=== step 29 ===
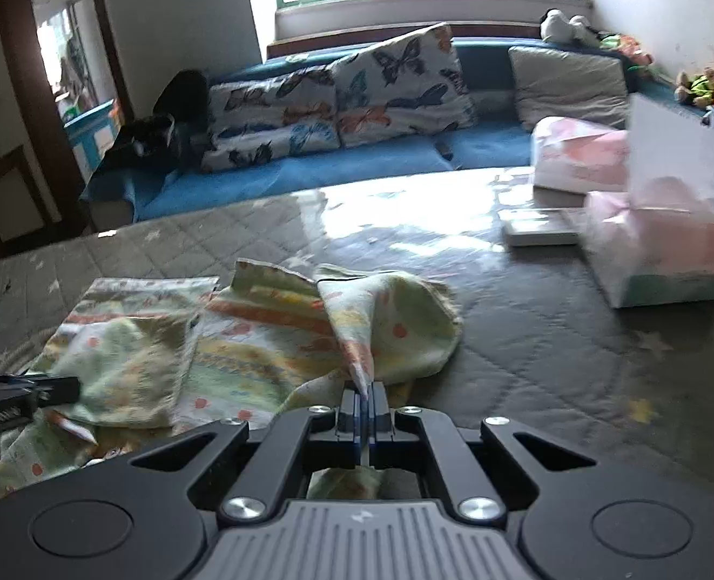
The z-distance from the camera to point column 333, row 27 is 205.4 centimeters.
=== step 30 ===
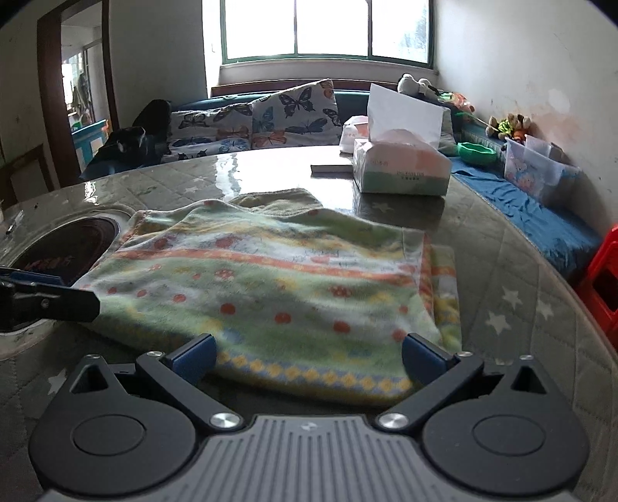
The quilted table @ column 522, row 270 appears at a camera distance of 22.7 centimeters.
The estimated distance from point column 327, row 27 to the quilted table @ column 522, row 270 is 288.1 centimeters.
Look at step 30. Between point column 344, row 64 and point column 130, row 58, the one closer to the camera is point column 130, row 58.
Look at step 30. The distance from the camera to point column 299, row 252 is 21.9 centimeters.
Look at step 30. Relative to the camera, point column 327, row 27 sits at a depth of 199.9 centimeters.
